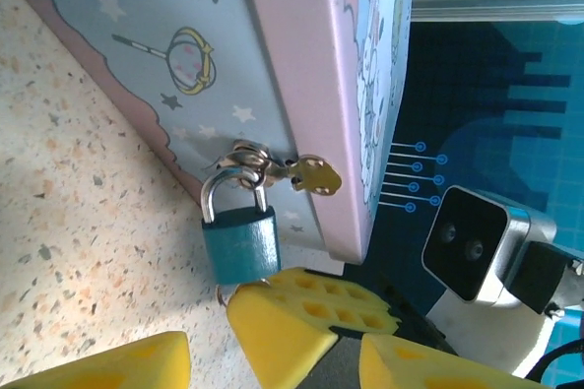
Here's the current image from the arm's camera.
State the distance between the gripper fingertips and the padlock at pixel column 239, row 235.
About 1.7 in
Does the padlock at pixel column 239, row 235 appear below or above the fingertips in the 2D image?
Above
